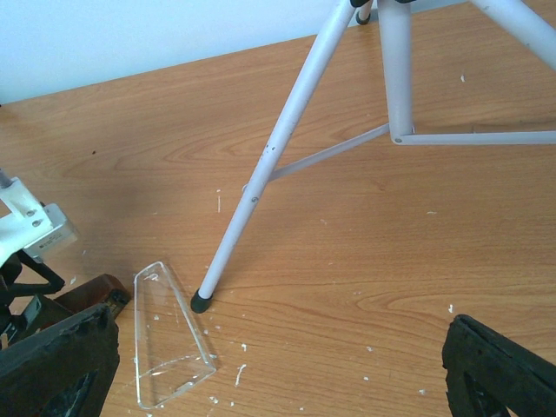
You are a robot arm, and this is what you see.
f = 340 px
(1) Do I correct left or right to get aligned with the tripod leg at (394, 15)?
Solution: right
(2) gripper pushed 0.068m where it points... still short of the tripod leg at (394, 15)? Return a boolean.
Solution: true
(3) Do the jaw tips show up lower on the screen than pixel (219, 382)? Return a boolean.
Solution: false
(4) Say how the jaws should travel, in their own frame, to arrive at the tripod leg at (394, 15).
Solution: right 0.066m; up 0.081m; forward 0.160m
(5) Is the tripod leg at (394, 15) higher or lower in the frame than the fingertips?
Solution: higher
